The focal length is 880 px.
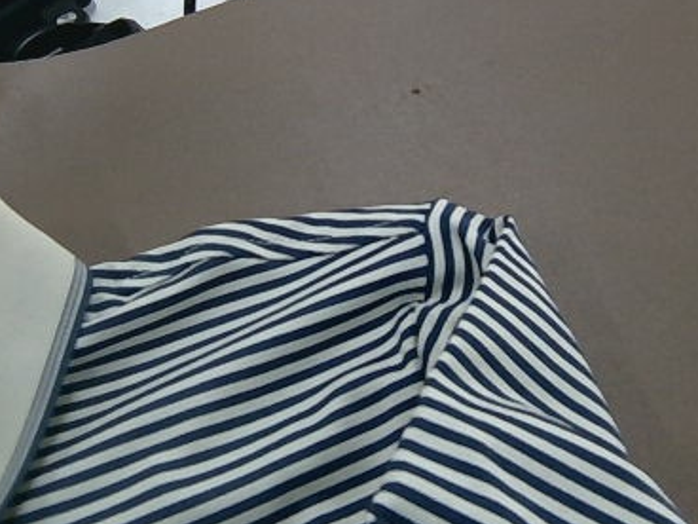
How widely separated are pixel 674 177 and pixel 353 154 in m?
0.11

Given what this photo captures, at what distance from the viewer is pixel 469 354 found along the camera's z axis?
9.18 inches

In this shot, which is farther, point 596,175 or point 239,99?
point 239,99

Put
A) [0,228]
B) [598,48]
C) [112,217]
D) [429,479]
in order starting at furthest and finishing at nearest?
1. [598,48]
2. [112,217]
3. [0,228]
4. [429,479]

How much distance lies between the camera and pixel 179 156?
310 mm

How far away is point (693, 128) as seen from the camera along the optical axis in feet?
0.98

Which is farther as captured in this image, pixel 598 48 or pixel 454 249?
pixel 598 48

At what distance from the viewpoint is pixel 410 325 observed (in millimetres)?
261

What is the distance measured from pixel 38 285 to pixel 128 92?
0.09 metres

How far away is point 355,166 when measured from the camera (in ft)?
0.99

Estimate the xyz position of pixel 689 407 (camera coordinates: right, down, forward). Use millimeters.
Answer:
(96, 41, 251)

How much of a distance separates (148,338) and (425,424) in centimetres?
9.8

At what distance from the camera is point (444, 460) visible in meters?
0.21

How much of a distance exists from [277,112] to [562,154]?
10.2 cm

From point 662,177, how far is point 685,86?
1.66 inches

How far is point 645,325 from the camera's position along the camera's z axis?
0.867 feet

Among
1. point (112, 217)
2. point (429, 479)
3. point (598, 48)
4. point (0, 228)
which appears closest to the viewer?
point (429, 479)

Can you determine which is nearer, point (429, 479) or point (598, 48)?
point (429, 479)

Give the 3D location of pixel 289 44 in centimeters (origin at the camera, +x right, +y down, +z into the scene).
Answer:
(-2.3, -8.4, 33.3)

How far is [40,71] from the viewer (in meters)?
0.33

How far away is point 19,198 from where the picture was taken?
304 millimetres

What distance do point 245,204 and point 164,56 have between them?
7.8cm

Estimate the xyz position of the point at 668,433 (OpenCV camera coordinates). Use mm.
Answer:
(89, 47, 247)
